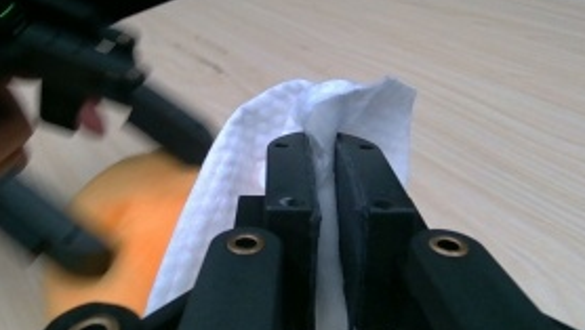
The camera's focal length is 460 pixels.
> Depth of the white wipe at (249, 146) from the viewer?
5.0 inches
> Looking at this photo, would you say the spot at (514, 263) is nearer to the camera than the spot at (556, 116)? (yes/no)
yes
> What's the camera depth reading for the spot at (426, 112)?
13.7 inches
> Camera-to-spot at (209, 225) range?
4.1 inches
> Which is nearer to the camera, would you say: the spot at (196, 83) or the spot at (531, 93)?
the spot at (531, 93)
